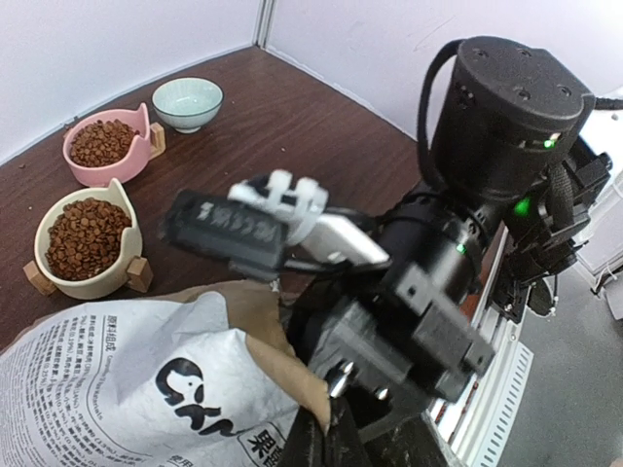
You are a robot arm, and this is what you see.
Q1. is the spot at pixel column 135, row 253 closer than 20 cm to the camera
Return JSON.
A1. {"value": false}

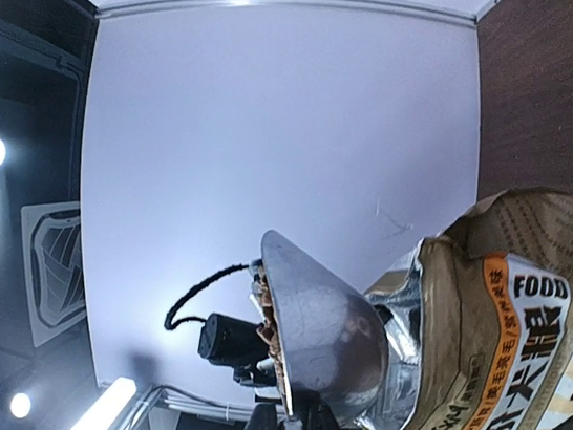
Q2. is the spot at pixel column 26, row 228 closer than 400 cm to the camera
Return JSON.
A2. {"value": true}

